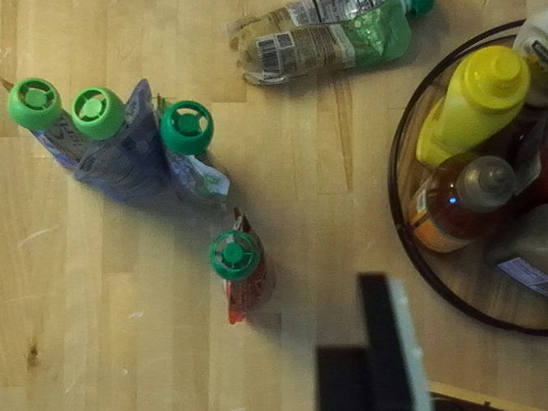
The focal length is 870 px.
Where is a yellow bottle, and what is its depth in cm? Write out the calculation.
Position in the image: (488, 84)
Edges: (445, 93), (502, 127)
Apparent size = sqrt((502 - 445)^2 + (127 - 93)^2) = 66 px
True size ≈ 4.2 cm
Depth = focal length * true size / apparent size = 870 * 4.2 / 66 = 55.4 cm
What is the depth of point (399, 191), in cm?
66.7
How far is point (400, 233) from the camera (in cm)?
66.3
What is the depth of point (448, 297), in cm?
65.7
